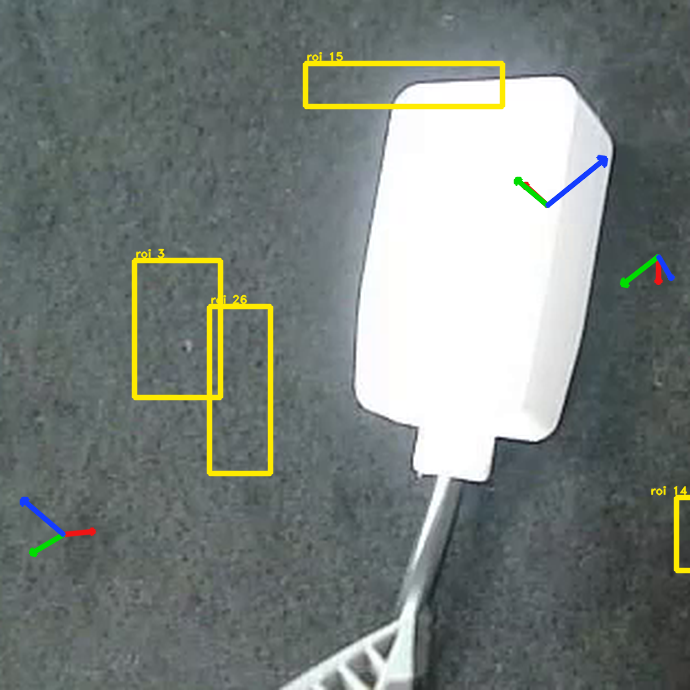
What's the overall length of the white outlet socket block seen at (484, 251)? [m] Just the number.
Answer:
0.06
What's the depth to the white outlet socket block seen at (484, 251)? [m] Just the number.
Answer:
0.14
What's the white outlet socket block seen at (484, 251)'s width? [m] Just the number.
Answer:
0.03
